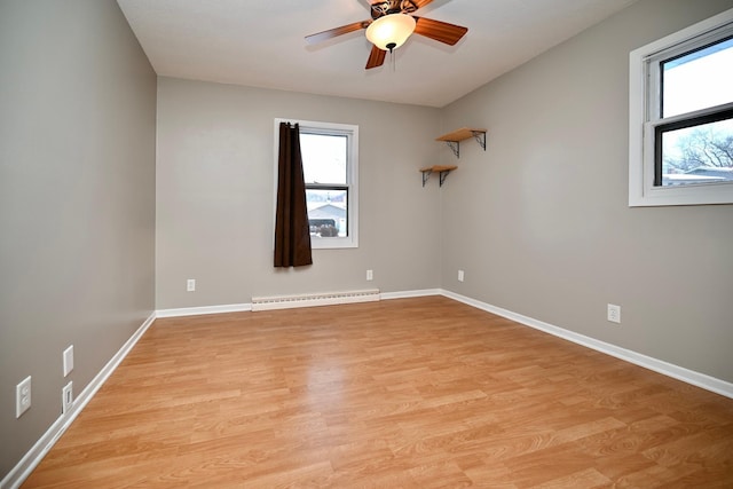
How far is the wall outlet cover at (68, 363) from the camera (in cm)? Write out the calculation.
Edge pixels: (68, 346), (68, 375)
Real span ≈ 13.6 cm
Apparent span = 375 − 346 = 29 px
Focal length ≈ 340 px
Depth = focal length × real span ÷ apparent span = 340 × 13.6 ÷ 29 = 159.4 cm
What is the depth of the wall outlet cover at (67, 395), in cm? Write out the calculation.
Edge pixels: (67, 383), (67, 412)
Real span ≈ 13.9 cm
Apparent span = 412 − 383 = 29 px
Depth = focal length × real span ÷ apparent span = 340 × 13.9 ÷ 29 = 163.0 cm
